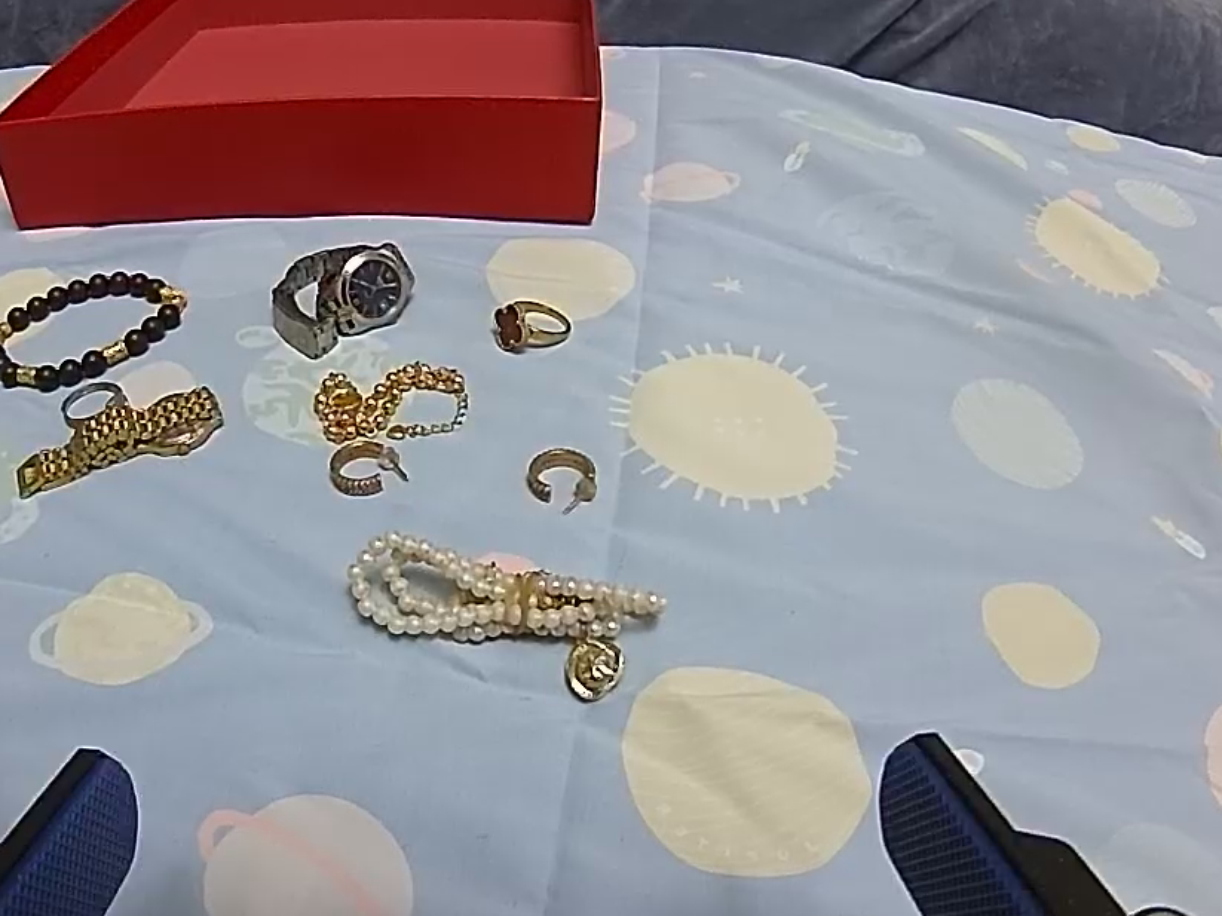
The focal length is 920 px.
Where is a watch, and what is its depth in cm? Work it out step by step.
Pixel: (363, 282)
Endpoints: (274, 324), (405, 263)
Apparent size = sqrt((405 - 274)^2 + (324 - 263)^2) = 145 px
True size: about 4.6 cm
Distance = focal length * true size / apparent size = 920 * 4.6 / 145 = 29.2 cm
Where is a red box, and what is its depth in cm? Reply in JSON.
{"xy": [337, 74], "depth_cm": 43.3}
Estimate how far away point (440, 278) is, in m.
0.30
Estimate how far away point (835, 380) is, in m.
0.27
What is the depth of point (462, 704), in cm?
19.4
